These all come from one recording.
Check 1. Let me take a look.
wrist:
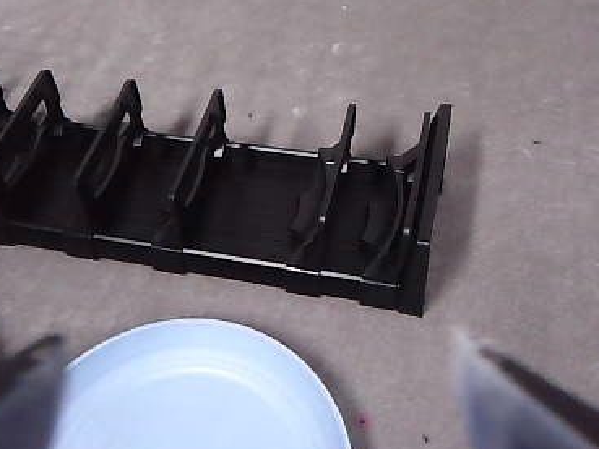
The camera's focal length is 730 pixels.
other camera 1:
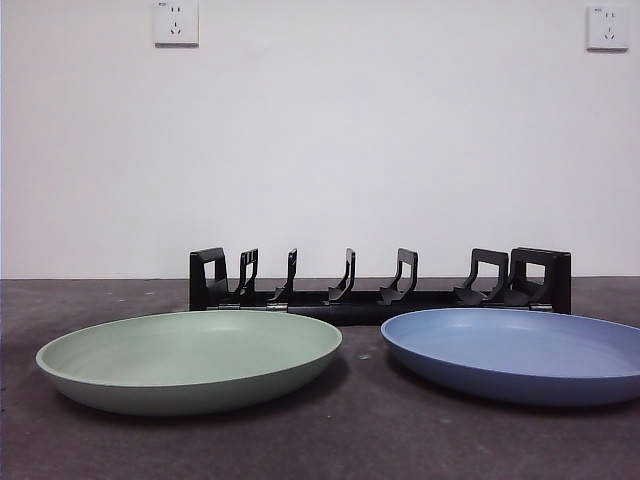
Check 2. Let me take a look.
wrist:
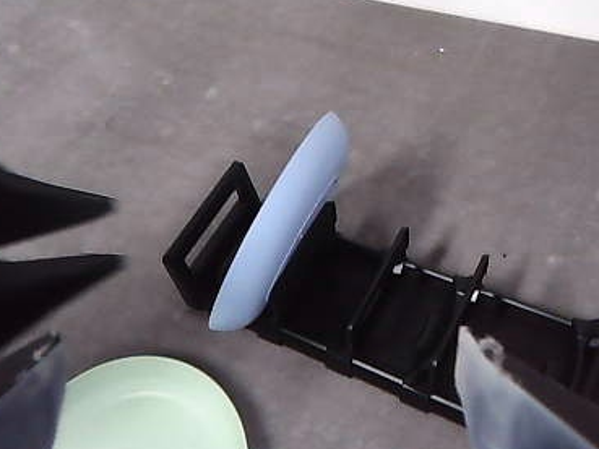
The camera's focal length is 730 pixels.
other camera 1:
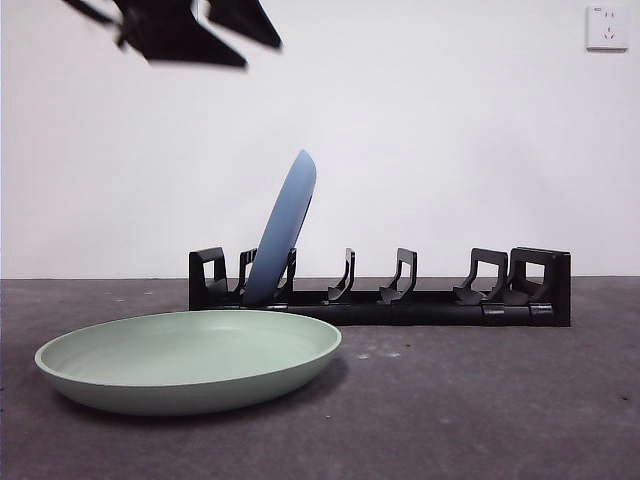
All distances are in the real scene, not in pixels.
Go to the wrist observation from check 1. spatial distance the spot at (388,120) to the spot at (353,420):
25.3cm
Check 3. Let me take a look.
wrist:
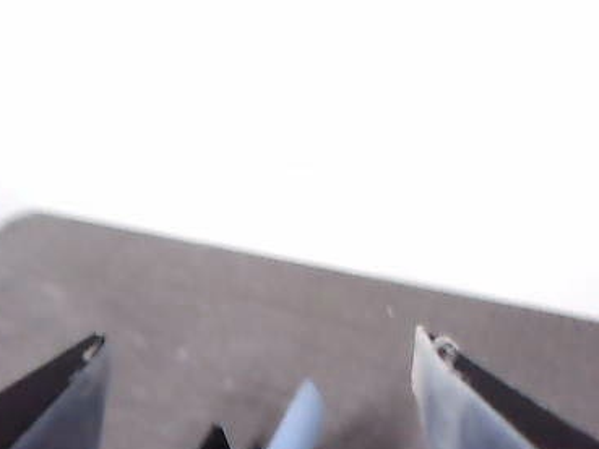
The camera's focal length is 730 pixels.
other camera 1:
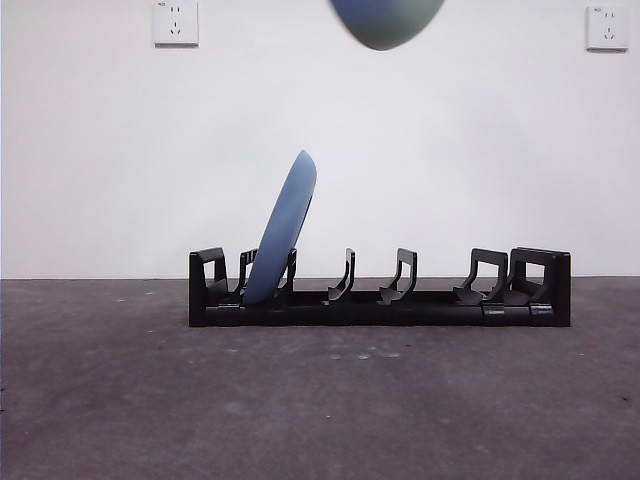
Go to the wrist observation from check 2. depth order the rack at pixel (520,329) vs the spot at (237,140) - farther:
The spot at (237,140)
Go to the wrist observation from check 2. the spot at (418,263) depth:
66.0cm
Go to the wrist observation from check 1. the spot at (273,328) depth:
48.2cm
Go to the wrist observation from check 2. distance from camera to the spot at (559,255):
64.2cm
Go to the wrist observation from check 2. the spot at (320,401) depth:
60.0cm
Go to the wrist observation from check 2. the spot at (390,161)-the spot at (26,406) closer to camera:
The spot at (26,406)
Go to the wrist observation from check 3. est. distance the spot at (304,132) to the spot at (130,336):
33.8cm
